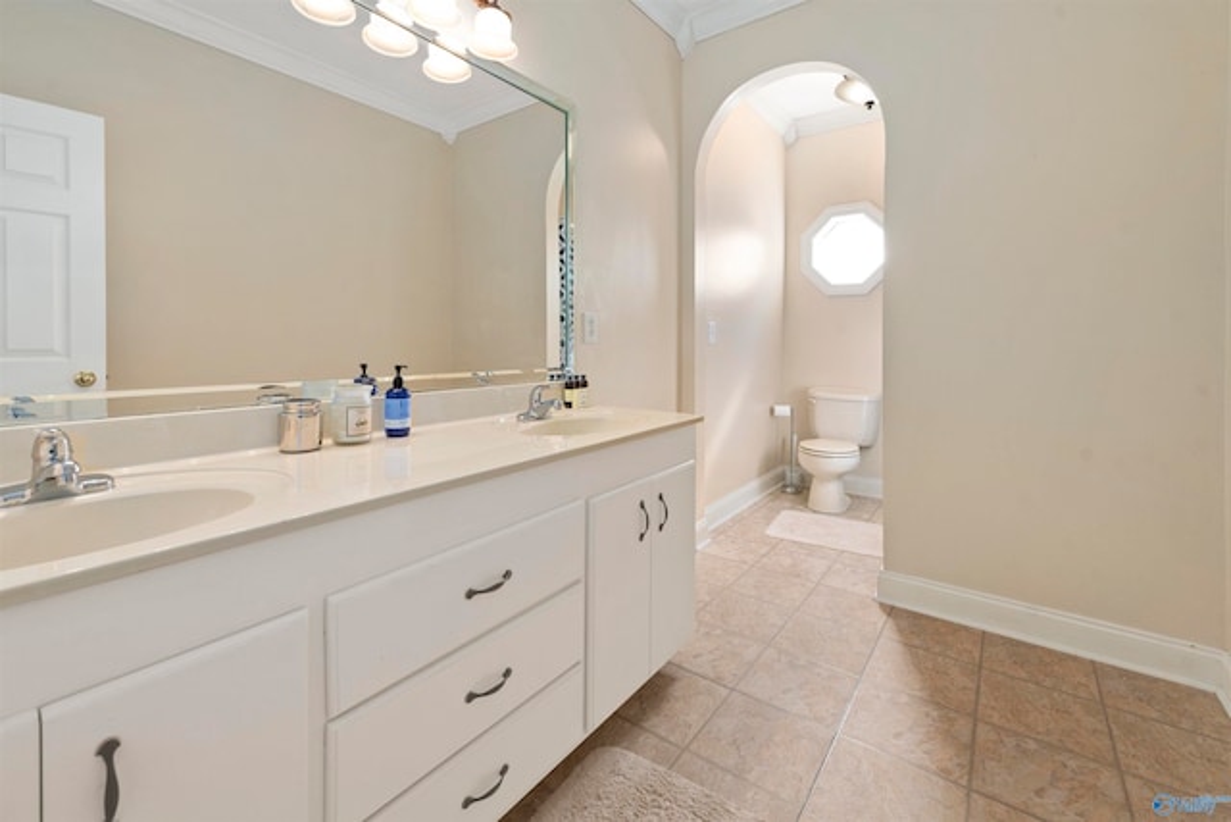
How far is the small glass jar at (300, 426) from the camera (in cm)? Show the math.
Edges: (300, 398), (300, 453)
Actual size ≈ 11.9 cm
Size in pixels = 453 - 398 = 55 px
Focal length ≈ 520 px
Distance = focal length * actual size / size in pixels = 520 * 11.9 / 55 = 112.5 cm
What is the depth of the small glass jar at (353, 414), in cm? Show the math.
Edges: (351, 383), (351, 444)
Actual size ≈ 13.9 cm
Size in pixels = 444 - 383 = 61 px
Distance = focal length * actual size / size in pixels = 520 * 13.9 / 61 = 118.5 cm
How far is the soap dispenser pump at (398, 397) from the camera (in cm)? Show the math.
Edges: (397, 364), (396, 438)
Actual size ≈ 18.3 cm
Size in pixels = sqrt((397 - 396)^2 + (438 - 364)^2) = 74 px
Distance = focal length * actual size / size in pixels = 520 * 18.3 / 74 = 128.6 cm
